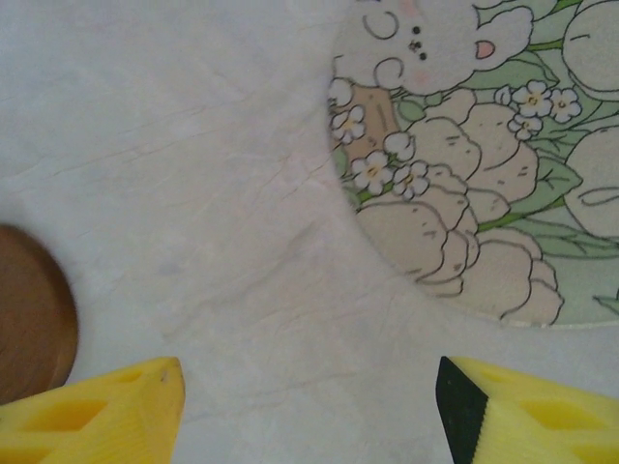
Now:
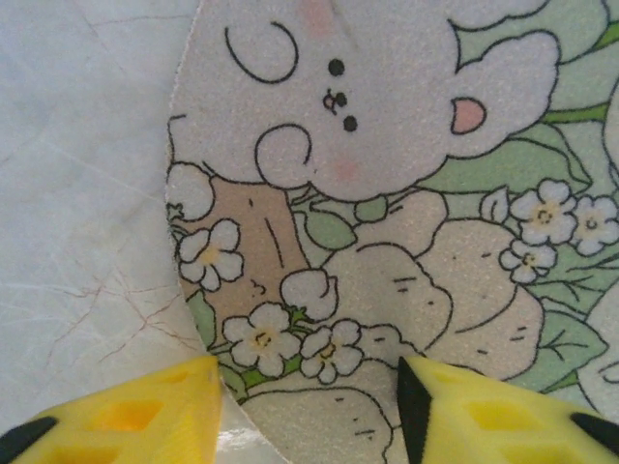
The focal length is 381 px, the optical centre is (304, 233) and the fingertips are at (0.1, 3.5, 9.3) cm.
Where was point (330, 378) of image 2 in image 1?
[409, 196]
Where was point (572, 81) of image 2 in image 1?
[541, 29]
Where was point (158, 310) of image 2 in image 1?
[317, 168]
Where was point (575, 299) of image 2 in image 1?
[557, 149]
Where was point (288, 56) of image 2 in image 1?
[393, 26]
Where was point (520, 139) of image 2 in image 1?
[515, 60]
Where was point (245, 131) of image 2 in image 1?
[370, 62]
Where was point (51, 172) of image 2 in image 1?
[271, 97]
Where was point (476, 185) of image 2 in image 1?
[491, 84]
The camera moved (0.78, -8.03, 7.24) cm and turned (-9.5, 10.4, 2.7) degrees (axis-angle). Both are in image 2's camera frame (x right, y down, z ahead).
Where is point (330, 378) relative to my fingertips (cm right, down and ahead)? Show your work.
Match in image 1: (409, 196)
Lens distortion: small
Without the rotation = (409, 196) rotated by (9.5, -10.4, -2.7) degrees = (336, 129)
Shift in y = 129 − 378 = -249 px
Pixels from centre = 129 − 233 = -104 px
Depth = (focal length × move down − pixels from centre × move ahead) / shift = (381 × (-8.03) − (-104) × 7.24) / (-249) = (-3059.43 − (-752.96)) / (-249) = -2306.47 / (-249) = 9.3 cm
Right of the camera = (x − centre x) × depth / focal length = (330 − 304) × 9.3 / 381 = 0.6 cm
Down from the camera = (y − centre y) × depth / focal length = (378 − 233) × 9.3 / 381 = 3.5 cm
Offset = (right, down, depth) − fingertips = (0.6, 3.5, 9.3) − (0.1, 3.5, 9.3) = (0.5, 0.0, 0.0) cm
Between the fingers? yes
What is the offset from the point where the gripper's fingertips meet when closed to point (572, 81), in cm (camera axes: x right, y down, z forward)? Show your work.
Match in image 1: (541, 29)
Lens distortion: small
Without the rotation = (541, 29) rotated by (9.5, -10.4, -2.7) degrees = (462, -47)
Shift in y = -47 − 81 = -128 px
Pixels from centre = -47 − 233 = -280 px
Depth = (focal length × move down − pixels from centre × move ahead) / shift = (381 × (-8.03) − (-280) × 7.24) / (-128) = (-3059.43 − (-2027.2)) / (-128) = -1032.23 / (-128) = 8.1 cm
Right of the camera = (x − centre x) × depth / focal length = (572 − 304) × 8.1 / 381 = 5.7 cm
Down from the camera = (y − centre y) × depth / focal length = (81 − 233) × 8.1 / 381 = -3.2 cm
Offset = (right, down, depth) − fingertips = (5.7, -3.2, 8.1) − (0.1, 3.5, 9.3) = (5.6, -6.7, -1.2) cm
Between the fingers? no
